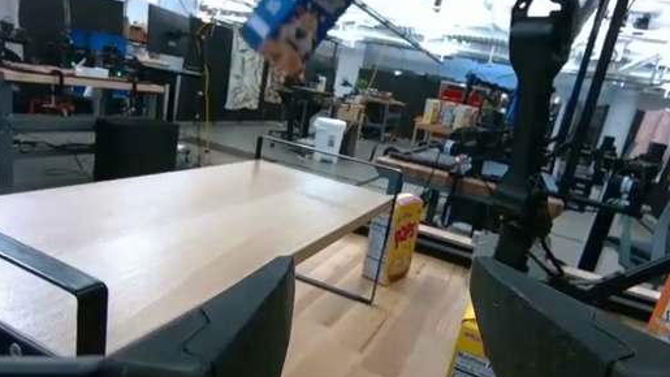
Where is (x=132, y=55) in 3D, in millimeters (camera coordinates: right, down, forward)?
(-1748, -1149, 3724)

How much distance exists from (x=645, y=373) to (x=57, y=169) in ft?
13.85

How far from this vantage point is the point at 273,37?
44.9 cm

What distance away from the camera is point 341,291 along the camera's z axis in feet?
1.85

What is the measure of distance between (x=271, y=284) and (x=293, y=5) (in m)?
0.41

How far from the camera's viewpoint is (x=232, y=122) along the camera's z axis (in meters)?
5.41

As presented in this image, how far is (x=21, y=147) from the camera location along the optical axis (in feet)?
10.89

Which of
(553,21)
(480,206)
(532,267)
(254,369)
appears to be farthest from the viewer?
(480,206)

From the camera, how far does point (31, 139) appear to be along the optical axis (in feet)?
11.31

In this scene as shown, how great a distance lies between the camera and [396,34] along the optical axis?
15.417ft

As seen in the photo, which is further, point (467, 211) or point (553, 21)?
point (467, 211)

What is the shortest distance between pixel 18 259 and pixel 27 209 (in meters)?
0.14

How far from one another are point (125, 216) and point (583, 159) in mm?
2430

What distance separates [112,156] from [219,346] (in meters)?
3.56

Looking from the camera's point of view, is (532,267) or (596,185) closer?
(532,267)

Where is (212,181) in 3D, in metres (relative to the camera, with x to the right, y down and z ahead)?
(-0.123, -0.007, 0.432)

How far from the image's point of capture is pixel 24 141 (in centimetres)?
334.3

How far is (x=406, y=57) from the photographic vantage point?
4744mm

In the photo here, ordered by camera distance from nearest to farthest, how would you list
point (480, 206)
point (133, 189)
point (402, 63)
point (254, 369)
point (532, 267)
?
1. point (254, 369)
2. point (133, 189)
3. point (532, 267)
4. point (480, 206)
5. point (402, 63)

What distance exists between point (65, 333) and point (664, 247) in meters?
2.46

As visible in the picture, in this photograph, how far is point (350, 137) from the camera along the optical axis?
5099 mm

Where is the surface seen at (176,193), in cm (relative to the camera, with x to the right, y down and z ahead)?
(-14.0, 0.4, 37.7)

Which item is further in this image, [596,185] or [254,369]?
[596,185]
